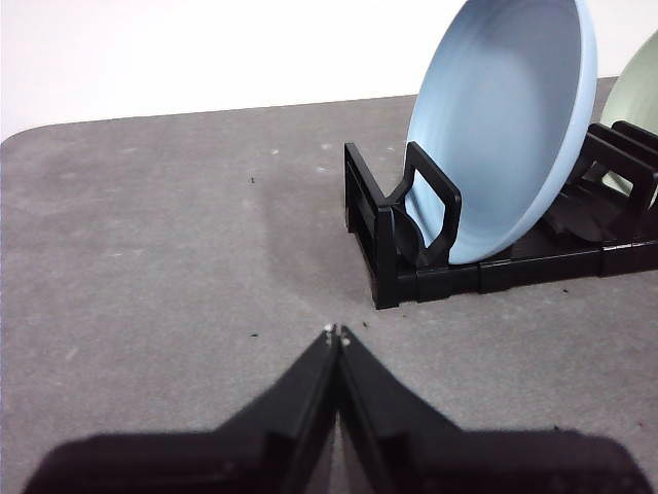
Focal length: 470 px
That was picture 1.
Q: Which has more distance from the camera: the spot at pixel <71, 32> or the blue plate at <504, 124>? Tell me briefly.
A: The more distant is the spot at pixel <71, 32>.
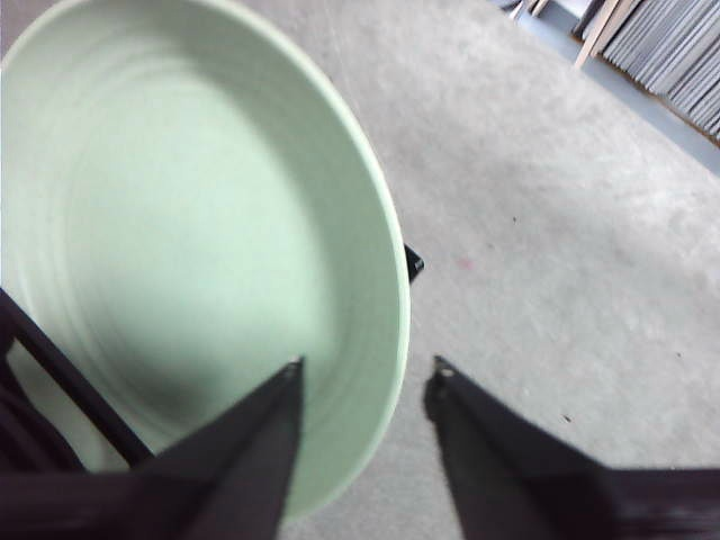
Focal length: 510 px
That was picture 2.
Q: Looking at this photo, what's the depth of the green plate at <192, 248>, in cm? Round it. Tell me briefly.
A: Around 21 centimeters.
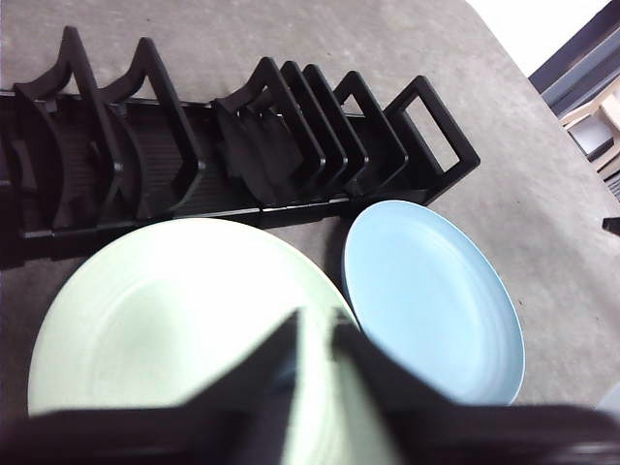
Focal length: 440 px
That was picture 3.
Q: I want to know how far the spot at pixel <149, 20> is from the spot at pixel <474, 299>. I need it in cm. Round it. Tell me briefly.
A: About 41 centimeters.
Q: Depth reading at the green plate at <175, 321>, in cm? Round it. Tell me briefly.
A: Approximately 28 centimeters.
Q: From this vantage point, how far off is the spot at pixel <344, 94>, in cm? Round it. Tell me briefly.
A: Approximately 41 centimeters.
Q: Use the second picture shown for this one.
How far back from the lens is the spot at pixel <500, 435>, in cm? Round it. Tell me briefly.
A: It's about 9 centimeters away.
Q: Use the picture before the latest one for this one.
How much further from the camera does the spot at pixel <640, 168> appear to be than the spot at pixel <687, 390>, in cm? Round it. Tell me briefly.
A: 20 centimeters behind.
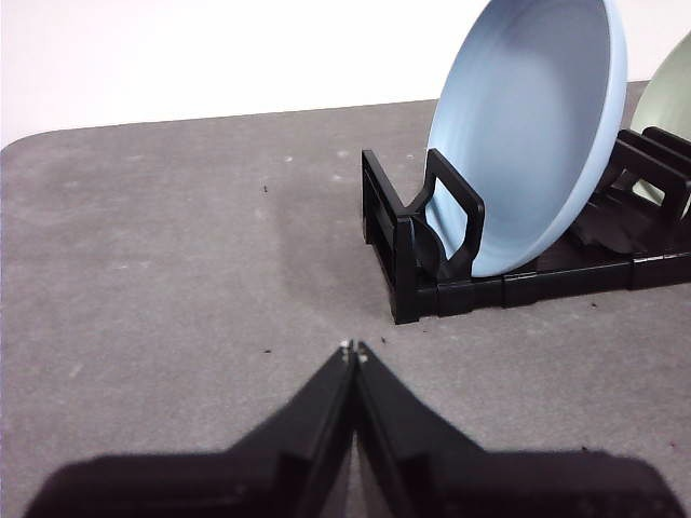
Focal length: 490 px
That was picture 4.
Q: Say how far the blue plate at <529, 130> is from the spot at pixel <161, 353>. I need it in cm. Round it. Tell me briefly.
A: My estimate is 28 centimeters.
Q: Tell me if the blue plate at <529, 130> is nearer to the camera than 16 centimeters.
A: No
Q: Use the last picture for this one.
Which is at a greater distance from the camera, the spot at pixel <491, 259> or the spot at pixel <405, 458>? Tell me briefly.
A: Looks like the spot at pixel <491, 259>.
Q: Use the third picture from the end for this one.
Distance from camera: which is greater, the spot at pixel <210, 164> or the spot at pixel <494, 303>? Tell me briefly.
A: The spot at pixel <494, 303>.
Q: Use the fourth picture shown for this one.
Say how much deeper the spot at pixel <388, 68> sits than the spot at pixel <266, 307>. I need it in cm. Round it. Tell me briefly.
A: Around 39 centimeters deeper.
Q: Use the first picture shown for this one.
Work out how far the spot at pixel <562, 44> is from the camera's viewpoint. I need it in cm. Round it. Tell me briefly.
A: 27 centimeters from the camera.
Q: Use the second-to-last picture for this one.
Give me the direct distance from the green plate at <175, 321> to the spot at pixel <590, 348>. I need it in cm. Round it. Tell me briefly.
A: The distance is about 48 centimeters.
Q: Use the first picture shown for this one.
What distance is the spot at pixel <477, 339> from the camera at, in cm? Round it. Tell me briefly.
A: Close to 29 centimeters.
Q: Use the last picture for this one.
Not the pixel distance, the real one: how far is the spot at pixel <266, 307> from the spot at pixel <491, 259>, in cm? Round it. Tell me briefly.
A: That's roughly 16 centimeters.
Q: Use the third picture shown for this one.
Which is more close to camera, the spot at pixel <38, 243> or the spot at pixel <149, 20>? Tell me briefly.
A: The nearer one is the spot at pixel <38, 243>.
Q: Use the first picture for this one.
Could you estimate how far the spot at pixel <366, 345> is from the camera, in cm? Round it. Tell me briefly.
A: Around 29 centimeters.
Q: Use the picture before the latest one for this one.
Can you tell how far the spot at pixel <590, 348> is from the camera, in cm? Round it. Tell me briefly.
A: It's 52 centimeters away.
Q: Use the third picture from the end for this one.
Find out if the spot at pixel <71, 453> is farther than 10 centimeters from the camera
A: Yes
